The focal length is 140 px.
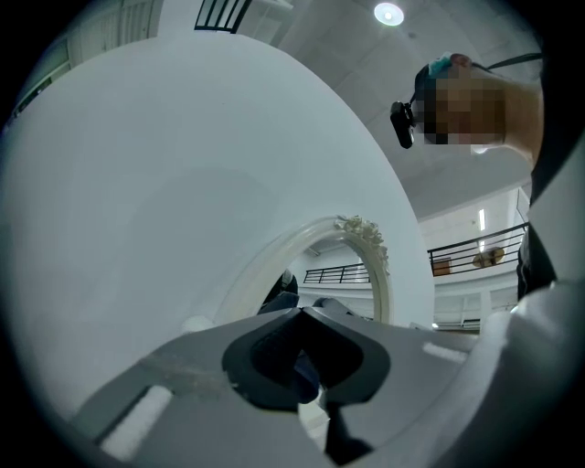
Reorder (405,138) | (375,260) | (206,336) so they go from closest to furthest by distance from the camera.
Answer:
(206,336) → (405,138) → (375,260)

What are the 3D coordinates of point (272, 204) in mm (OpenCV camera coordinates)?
(-51, -73, 296)

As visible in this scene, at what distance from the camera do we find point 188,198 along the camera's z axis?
0.688 feet

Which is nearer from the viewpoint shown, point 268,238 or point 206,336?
point 206,336

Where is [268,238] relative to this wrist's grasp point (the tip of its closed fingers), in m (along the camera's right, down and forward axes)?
(-0.063, -0.052, 0.163)

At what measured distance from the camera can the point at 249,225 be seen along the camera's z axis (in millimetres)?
260

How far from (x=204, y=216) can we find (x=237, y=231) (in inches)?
2.62

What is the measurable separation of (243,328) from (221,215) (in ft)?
0.72

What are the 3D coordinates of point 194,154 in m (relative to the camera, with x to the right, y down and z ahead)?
(-0.215, -0.178, 0.227)

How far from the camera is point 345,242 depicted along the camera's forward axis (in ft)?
1.40

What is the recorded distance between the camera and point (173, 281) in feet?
0.57

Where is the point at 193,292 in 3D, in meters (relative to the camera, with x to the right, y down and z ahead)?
(-0.167, 0.089, 0.186)

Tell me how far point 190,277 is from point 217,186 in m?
0.17

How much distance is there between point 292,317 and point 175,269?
0.21 metres

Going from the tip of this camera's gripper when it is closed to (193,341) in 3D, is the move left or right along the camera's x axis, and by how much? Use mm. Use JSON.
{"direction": "left", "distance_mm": 61}

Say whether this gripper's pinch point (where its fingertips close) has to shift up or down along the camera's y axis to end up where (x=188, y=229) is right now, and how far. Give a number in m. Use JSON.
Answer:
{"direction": "up", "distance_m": 0.067}

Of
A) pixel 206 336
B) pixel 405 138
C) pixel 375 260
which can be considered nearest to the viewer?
pixel 206 336

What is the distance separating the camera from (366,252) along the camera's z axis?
1.412ft

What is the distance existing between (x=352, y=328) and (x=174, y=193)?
31.5 cm

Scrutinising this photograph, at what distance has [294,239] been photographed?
10.53 inches

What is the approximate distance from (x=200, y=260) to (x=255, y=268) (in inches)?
3.75

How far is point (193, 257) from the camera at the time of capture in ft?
0.65

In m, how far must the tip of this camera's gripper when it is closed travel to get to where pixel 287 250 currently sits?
0.15

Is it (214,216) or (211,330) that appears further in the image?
(214,216)

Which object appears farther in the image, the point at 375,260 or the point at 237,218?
the point at 375,260

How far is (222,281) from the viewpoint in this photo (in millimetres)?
215

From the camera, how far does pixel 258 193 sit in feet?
0.93
